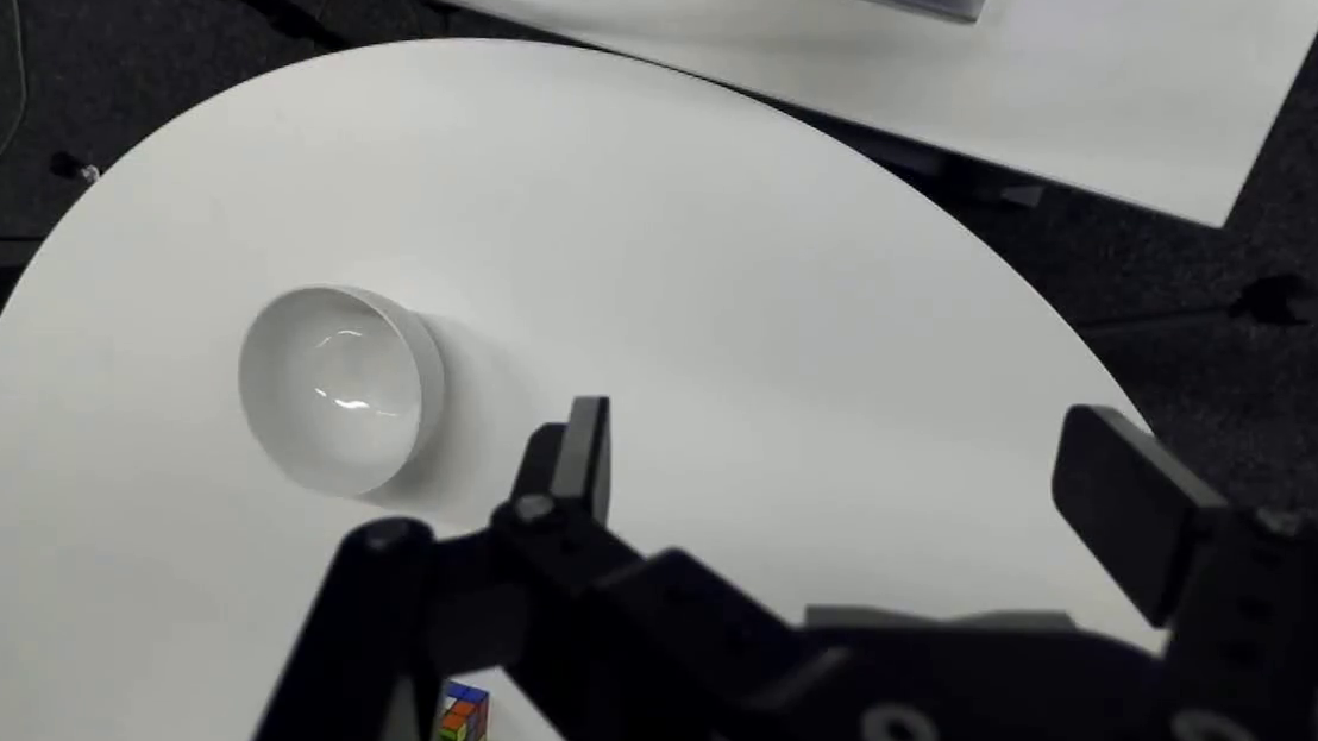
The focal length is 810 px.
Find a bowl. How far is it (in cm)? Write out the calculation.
Location: (340, 365)
Endpoints: (341, 286), (341, 495)
Apparent size = 495 - 286 = 209 px
True size ~ 15.4 cm
Depth = focal length * true size / apparent size = 810 * 15.4 / 209 = 59.7 cm
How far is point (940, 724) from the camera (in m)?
0.072
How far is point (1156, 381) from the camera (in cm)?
128.5
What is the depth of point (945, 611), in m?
0.564
